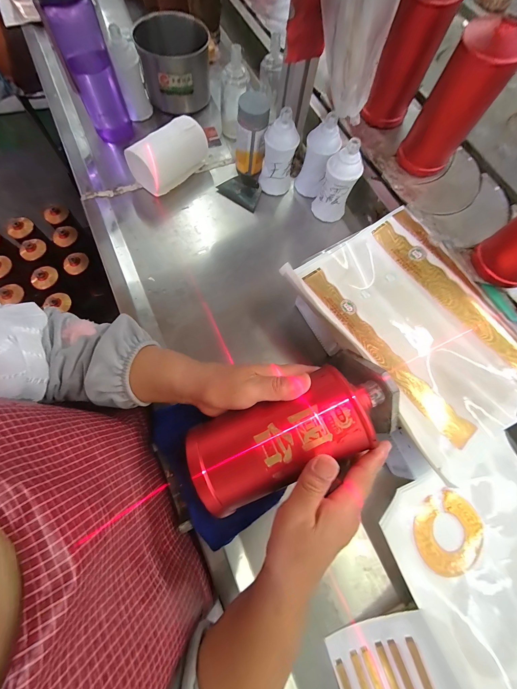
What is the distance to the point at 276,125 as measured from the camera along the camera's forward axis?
0.407 m

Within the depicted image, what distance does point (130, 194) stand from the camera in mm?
455

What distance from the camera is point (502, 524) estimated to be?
33.6 centimetres

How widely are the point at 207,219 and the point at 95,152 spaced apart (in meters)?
0.258

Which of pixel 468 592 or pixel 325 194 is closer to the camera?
pixel 468 592

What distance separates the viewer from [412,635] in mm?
282

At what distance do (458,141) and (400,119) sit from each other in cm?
13.3

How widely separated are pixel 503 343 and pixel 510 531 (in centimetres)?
23.3

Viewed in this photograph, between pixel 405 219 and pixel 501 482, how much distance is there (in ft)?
1.280

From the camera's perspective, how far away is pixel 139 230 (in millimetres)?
433

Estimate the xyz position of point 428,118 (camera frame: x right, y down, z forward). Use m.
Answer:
(0.275, -0.370, 0.449)

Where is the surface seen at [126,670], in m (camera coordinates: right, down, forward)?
(-0.089, 0.217, 0.165)

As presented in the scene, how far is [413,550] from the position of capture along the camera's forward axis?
0.304m

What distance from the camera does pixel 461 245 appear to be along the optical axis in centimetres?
46.5

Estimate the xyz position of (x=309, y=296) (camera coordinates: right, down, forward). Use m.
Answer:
(0.059, -0.058, 0.318)

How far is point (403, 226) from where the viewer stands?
1.370 feet

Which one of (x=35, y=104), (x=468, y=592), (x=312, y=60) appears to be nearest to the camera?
(x=468, y=592)

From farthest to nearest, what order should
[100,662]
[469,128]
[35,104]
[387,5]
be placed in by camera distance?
[35,104] → [469,128] → [387,5] → [100,662]

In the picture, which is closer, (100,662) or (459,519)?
(100,662)

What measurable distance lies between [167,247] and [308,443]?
1.241 feet

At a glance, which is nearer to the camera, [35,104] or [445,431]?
[445,431]

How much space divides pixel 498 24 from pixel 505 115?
292 millimetres

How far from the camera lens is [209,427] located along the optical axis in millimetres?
259
